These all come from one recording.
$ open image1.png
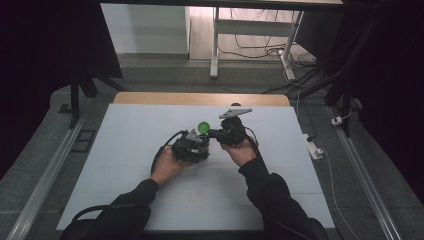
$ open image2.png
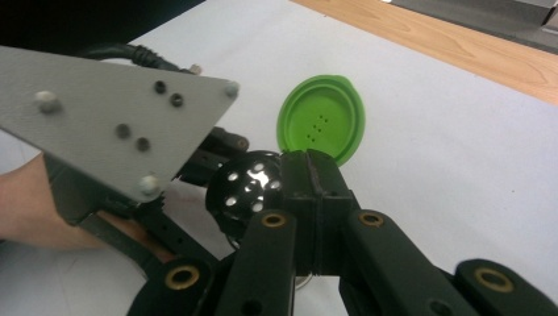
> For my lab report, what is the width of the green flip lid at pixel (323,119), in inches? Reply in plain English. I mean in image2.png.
I'd say 1.3 in.
